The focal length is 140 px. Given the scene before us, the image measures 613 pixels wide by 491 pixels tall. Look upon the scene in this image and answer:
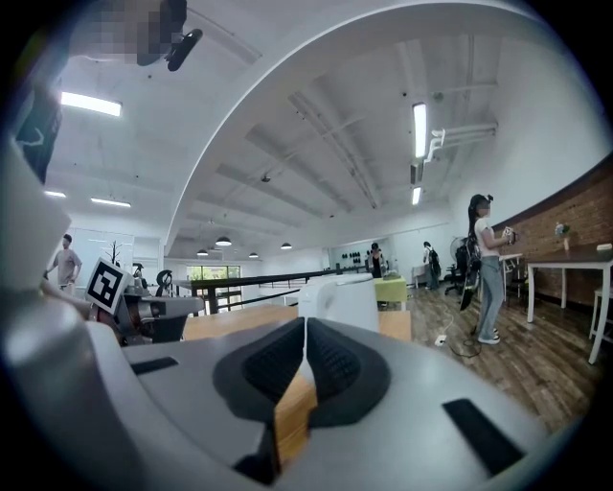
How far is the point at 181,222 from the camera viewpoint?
251.7cm

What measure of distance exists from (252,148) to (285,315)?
3.517 m

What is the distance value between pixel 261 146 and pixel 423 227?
614.0 cm

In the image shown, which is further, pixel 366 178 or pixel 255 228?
pixel 255 228

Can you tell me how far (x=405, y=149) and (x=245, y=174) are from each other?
4300 mm

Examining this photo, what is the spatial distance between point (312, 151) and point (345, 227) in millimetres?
4254

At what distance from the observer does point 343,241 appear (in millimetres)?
6782

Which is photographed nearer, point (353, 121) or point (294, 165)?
point (353, 121)

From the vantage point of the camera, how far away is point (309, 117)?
2030 millimetres

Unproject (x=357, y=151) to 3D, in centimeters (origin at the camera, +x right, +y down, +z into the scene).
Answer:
(116.7, -219.7, 294.3)

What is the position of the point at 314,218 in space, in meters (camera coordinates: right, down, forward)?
(0.355, -1.457, 7.555)

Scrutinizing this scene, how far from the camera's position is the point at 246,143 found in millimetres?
2680

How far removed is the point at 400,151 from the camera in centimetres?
284.8

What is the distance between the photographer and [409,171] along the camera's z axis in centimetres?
360.0

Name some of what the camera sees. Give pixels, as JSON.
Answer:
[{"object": "kettle", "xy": [340, 302]}]

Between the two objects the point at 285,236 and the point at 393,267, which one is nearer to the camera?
the point at 393,267

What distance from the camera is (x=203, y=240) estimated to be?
703.7 cm

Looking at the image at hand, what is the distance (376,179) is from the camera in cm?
423.4
